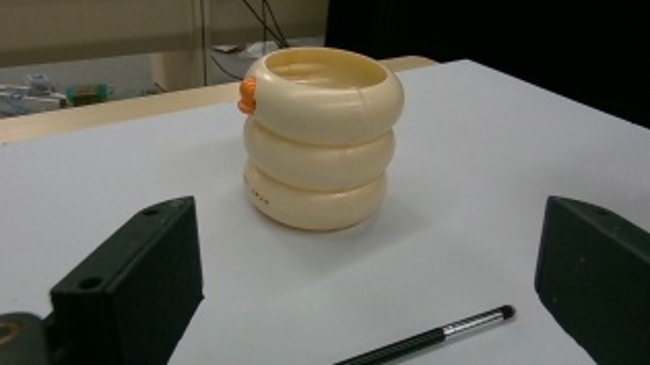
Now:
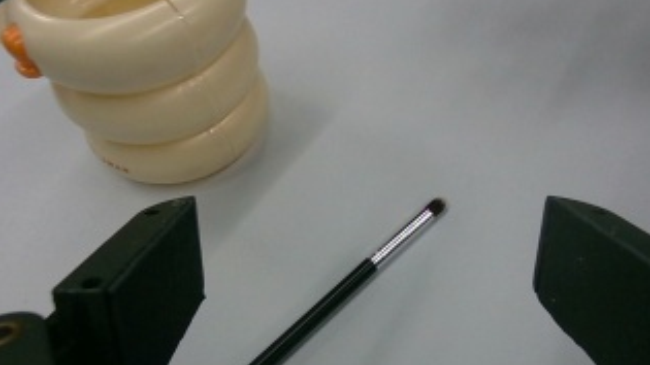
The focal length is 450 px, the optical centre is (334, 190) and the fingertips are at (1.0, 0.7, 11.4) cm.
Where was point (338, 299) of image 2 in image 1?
[406, 349]
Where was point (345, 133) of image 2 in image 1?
[440, 238]
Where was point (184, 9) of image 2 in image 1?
[366, 99]
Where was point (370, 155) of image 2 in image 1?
[456, 258]
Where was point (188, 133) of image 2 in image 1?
[326, 188]
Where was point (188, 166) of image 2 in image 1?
[312, 215]
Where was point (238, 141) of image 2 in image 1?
[356, 212]
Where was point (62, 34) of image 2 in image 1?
[280, 89]
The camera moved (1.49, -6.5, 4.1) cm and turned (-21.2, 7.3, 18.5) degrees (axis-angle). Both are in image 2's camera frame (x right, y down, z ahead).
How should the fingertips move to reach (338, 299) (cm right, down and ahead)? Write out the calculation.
Same point in image 1: (406, 349)
Lens distortion: small
Without the rotation = (406, 349) rotated by (21.2, -7.3, -18.5) degrees = (364, 158)
Parallax in y = 158 − 299 = -141 px
Pixels from centre = 158 − 190 = -32 px
Depth = (focal length × move down − pixels from centre × move ahead) ÷ parallax = (450 × (-6.5) − (-32) × 4.1) ÷ (-141) = (-2925 − (-131.2)) ÷ (-141) = -2793.8 ÷ (-141) = 19.8 cm
Right of the camera = (x − centre x) × depth ÷ focal length = (338 − 334) × 19.8 ÷ 450 = 0.2 cm
Down from the camera = (y − centre y) × depth ÷ focal length = (299 − 190) × 19.8 ÷ 450 = 4.8 cm
From the fingertips = (right, down, depth) − fingertips = (0.2, 4.8, 19.8) − (1.0, 0.7, 11.4) = (-0.8, 4.1, 8.4) cm
Between the fingers? no
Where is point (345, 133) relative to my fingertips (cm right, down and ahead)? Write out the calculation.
Same point in image 1: (440, 238)
Lens distortion: small
Without the rotation = (440, 238) rotated by (21.2, -7.3, -18.5) degrees = (367, 44)
Parallax in y = 44 − 133 = -89 px
Pixels from centre = 44 − 190 = -146 px
Depth = (focal length × move down − pixels from centre × move ahead) ÷ parallax = (450 × (-6.5) − (-146) × 4.1) ÷ (-89) = (-2925 − (-598.6)) ÷ (-89) = -2326.4 ÷ (-89) = 26.1 cm
Right of the camera = (x − centre x) × depth ÷ focal length = (345 − 334) × 26.1 ÷ 450 = 0.6 cm
Down from the camera = (y − centre y) × depth ÷ focal length = (133 − 190) × 26.1 ÷ 450 = -3.3 cm
From the fingertips = (right, down, depth) − fingertips = (0.6, -3.3, 26.1) − (1.0, 0.7, 11.4) = (-0.4, -4.0, 14.7) cm
Between the fingers? no
